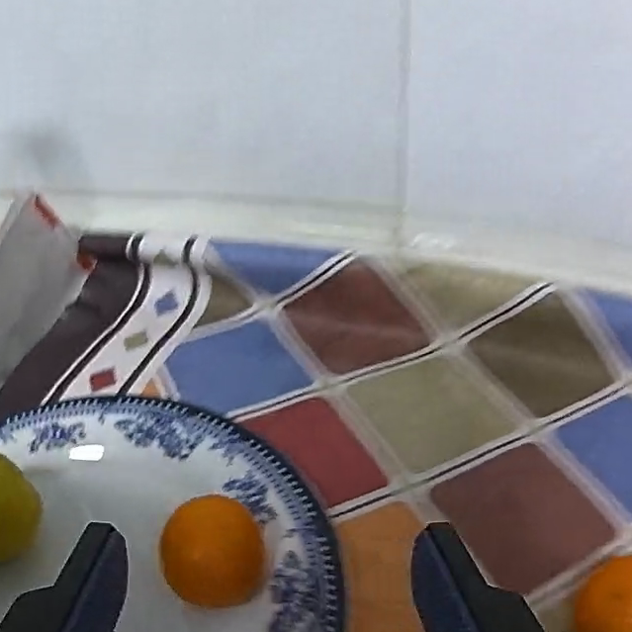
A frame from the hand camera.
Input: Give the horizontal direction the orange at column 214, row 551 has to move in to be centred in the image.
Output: Right.
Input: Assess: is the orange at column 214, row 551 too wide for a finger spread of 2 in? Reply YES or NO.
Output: NO.
